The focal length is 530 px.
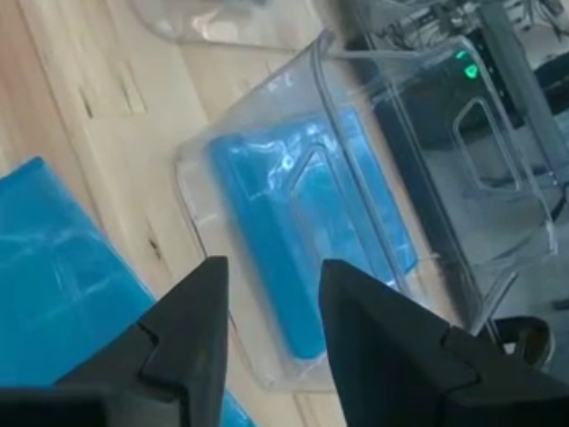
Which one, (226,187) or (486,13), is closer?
(226,187)

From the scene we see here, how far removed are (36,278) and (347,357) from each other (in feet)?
0.483

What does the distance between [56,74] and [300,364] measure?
0.673 feet

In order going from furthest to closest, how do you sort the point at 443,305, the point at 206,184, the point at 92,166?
1. the point at 443,305
2. the point at 206,184
3. the point at 92,166

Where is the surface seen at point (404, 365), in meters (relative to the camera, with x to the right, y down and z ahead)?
(0.015, 0.019, 0.071)

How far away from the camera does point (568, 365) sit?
3.085 metres

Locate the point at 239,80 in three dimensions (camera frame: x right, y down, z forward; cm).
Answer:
(-3.1, -9.0, 35.7)

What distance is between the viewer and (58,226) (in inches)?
8.23

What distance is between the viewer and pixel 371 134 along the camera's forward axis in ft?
1.604

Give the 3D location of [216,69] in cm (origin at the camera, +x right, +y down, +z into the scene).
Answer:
(-4.4, -9.4, 34.1)

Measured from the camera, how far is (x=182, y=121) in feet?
0.988

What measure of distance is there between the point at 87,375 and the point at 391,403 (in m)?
0.041

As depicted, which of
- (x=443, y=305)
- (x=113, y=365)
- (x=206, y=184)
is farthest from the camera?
(x=443, y=305)

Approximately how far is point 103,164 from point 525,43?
273.1 cm

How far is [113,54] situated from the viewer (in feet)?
0.902

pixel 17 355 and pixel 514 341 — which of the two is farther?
pixel 514 341

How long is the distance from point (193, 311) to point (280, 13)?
0.390 metres

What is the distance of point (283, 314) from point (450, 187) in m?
0.266

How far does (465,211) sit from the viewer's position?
0.513 m

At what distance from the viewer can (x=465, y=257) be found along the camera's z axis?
51.9 centimetres

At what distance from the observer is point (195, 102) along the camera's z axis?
315mm

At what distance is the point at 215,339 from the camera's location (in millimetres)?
79

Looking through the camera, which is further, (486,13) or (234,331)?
(486,13)
